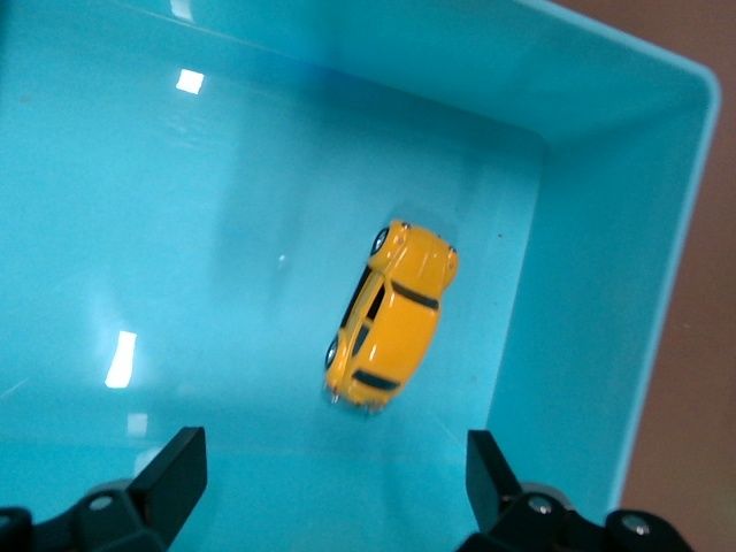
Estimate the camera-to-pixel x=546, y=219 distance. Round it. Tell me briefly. Looking through the camera, pixel x=546, y=219 is about 28 cm away.
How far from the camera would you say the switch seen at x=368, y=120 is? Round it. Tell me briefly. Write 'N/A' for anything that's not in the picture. N/A
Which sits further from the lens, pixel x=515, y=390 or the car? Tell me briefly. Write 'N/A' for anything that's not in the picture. Of the car and pixel x=515, y=390, the one with the larger depth is pixel x=515, y=390.
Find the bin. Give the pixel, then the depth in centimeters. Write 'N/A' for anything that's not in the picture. x=597, y=288, 23 cm
